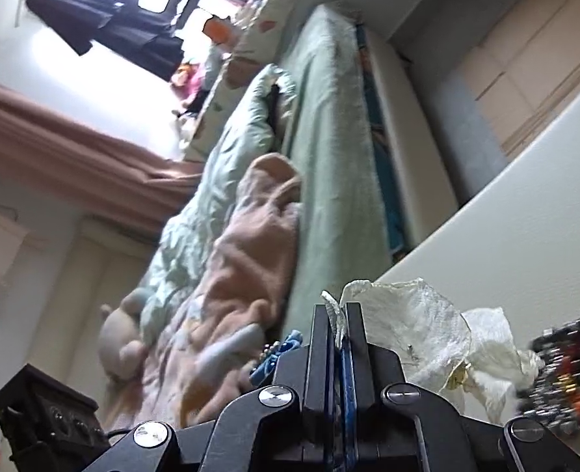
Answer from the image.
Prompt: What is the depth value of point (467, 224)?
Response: 28.4 cm

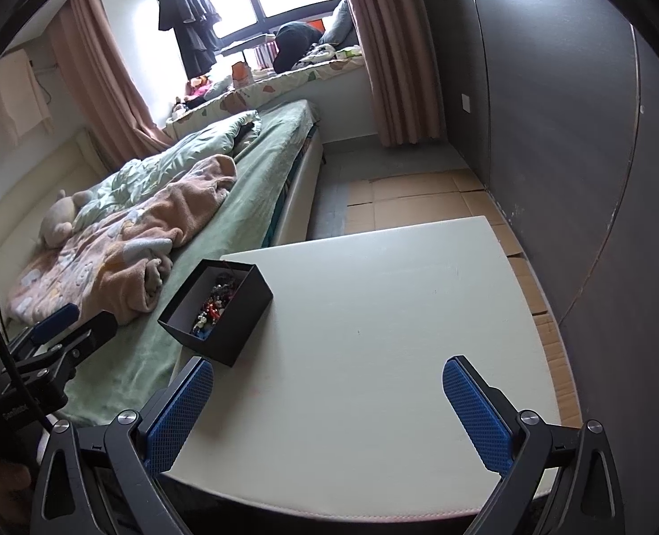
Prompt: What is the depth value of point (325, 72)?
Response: 134.1 cm

